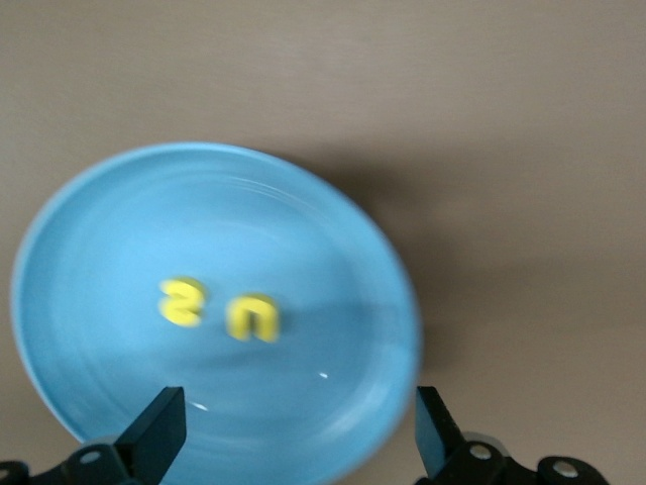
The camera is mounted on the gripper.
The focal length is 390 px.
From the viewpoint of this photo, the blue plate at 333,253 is 7.4 in away.
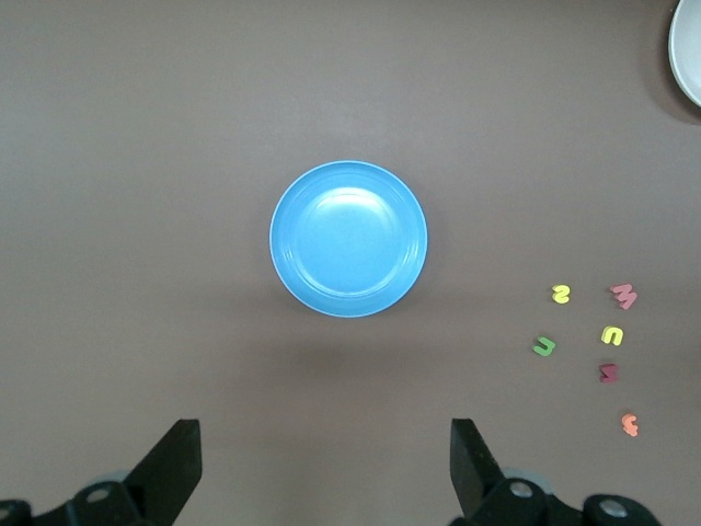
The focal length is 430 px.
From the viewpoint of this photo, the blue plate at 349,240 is 21.7 in away.
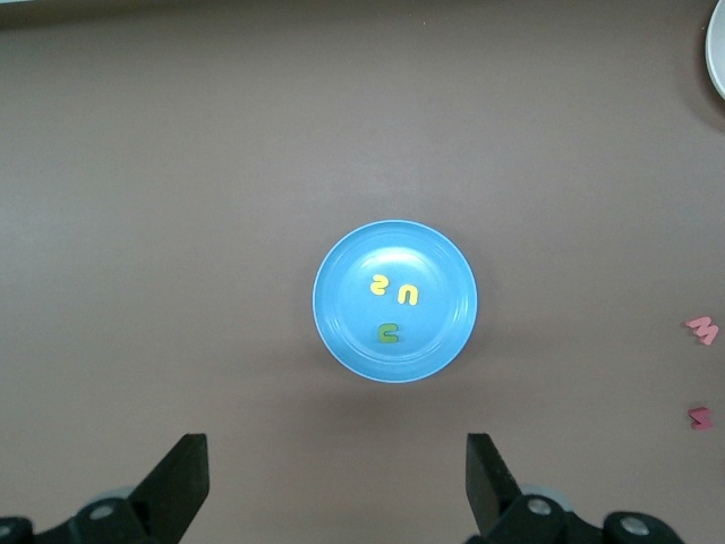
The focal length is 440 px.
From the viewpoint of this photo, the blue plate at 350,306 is 21.6 in away.
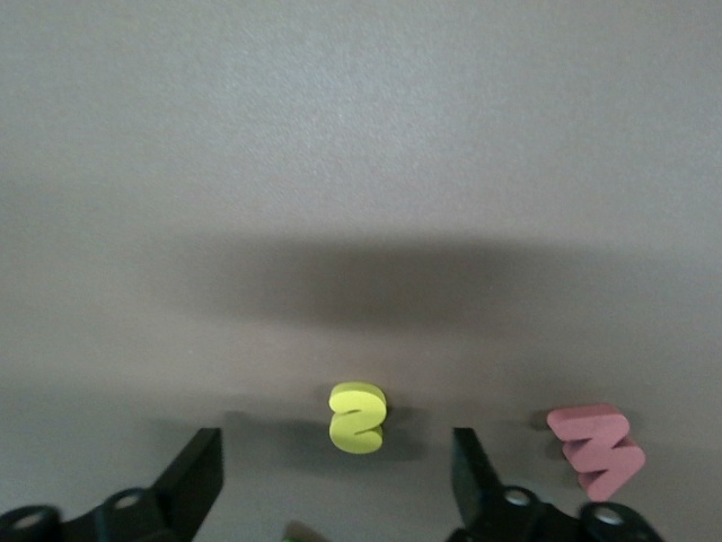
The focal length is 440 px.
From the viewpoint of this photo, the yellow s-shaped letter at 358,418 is 6.1 in away.
